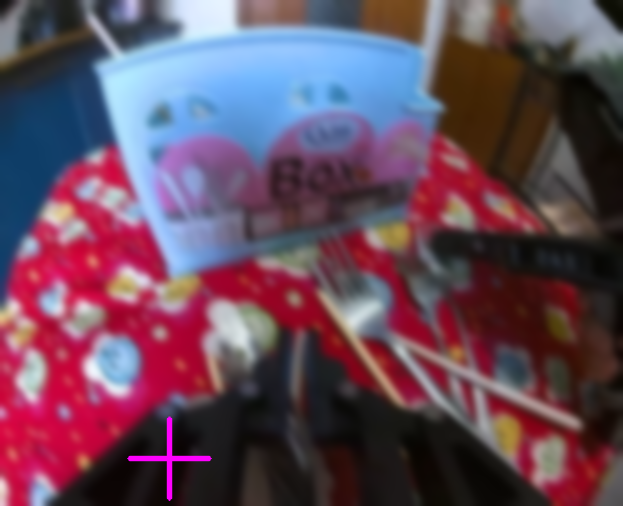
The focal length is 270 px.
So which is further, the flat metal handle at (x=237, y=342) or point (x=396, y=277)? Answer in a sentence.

I think point (x=396, y=277).

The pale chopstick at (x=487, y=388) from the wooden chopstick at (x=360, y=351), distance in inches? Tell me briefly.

Roughly 3.2 inches.

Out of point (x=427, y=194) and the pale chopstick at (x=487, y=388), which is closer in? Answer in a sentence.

The pale chopstick at (x=487, y=388) sits closer.

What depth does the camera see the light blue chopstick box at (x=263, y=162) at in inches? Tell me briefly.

Roughly 4.8 inches.

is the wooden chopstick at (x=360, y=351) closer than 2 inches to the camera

Nope

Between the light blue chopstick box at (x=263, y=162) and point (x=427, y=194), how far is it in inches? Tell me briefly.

Around 7.6 inches, point to point.

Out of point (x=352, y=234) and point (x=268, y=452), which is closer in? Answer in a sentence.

Pretty sure it's point (x=268, y=452).

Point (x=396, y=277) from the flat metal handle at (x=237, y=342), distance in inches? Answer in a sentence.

My estimate is 4.1 inches.

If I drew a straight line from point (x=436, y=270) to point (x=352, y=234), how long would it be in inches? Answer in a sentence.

That's roughly 2.5 inches.

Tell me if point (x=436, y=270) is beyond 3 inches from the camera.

Yep

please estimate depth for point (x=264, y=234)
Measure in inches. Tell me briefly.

Roughly 6.2 inches from the viewpoint.

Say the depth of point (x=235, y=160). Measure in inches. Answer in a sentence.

I'd say 4.5 inches.

